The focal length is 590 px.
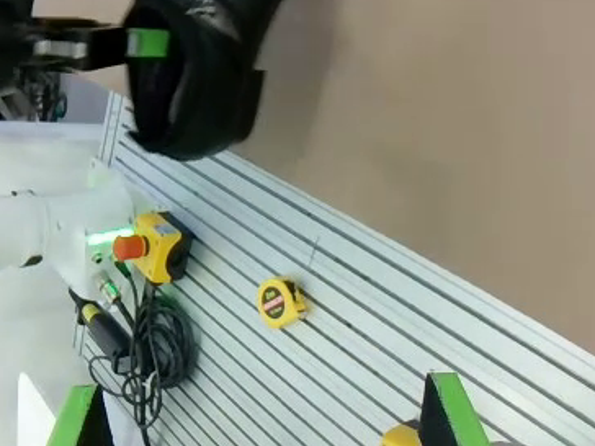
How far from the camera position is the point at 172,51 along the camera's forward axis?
407 millimetres

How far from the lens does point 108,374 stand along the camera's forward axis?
1.00 meters

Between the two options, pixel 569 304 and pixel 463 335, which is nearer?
pixel 569 304

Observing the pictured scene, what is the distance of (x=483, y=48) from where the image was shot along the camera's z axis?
1.249ft

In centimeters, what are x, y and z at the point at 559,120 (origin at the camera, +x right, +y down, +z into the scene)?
(16.7, -6.5, 34.9)

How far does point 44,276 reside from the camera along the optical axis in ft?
6.81

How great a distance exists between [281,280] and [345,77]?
0.30 metres

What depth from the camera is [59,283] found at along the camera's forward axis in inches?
84.27

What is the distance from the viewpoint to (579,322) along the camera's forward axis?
0.35 m

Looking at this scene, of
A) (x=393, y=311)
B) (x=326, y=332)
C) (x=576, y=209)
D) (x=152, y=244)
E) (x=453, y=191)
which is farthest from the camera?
(x=152, y=244)

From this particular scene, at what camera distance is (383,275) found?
0.62 m

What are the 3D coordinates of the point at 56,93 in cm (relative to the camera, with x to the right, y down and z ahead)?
(-124.6, -67.5, 286.7)

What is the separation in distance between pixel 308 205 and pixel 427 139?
11.14 inches

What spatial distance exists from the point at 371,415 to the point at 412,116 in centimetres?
36.5

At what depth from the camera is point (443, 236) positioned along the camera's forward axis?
417mm

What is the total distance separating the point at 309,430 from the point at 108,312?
18.57 inches

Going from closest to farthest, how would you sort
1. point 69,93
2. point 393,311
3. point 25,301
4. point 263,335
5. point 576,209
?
point 576,209 → point 393,311 → point 263,335 → point 25,301 → point 69,93

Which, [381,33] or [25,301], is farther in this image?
[25,301]

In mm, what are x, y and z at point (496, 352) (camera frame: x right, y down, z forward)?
(189, 121, 534)

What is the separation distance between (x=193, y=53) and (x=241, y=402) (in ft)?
1.79

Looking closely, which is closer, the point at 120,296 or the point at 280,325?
the point at 280,325

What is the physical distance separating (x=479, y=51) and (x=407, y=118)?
0.247 ft

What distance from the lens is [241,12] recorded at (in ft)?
1.33
